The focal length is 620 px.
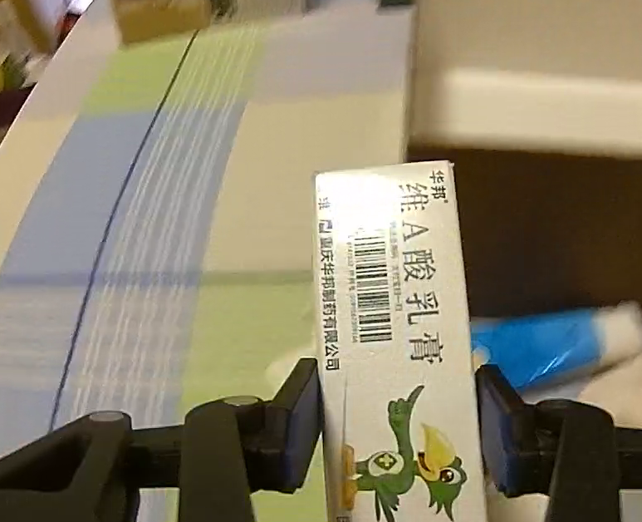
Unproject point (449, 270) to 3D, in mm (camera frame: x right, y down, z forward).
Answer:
(31, 2, 148)

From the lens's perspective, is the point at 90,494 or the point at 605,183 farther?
the point at 605,183

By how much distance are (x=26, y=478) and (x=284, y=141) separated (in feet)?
1.24

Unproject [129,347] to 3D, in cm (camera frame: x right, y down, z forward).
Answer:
(-10.8, 4.9, 33.5)

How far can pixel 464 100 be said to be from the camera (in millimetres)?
454

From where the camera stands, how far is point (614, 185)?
241 mm

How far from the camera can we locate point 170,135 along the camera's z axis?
1.496 feet

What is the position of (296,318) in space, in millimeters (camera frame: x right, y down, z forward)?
(-14, 31, 340)

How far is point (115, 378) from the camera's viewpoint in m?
0.32

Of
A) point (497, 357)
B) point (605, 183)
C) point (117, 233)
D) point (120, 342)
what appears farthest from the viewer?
point (117, 233)

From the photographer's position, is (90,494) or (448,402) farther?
(448,402)

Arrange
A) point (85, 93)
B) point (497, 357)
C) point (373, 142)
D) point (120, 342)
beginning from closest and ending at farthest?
point (497, 357) → point (120, 342) → point (373, 142) → point (85, 93)

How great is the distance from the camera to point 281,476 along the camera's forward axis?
4.01 inches

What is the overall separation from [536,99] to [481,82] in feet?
0.15

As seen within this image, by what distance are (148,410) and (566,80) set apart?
0.40 m

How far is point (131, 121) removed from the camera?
473mm

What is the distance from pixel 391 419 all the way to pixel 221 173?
312 mm

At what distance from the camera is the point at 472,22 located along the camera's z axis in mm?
442

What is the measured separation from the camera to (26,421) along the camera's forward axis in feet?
1.00

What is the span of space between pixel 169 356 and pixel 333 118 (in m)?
0.22

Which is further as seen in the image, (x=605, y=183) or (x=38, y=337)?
(x=38, y=337)

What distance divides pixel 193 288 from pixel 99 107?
0.22 metres

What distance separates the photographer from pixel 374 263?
0.500 feet
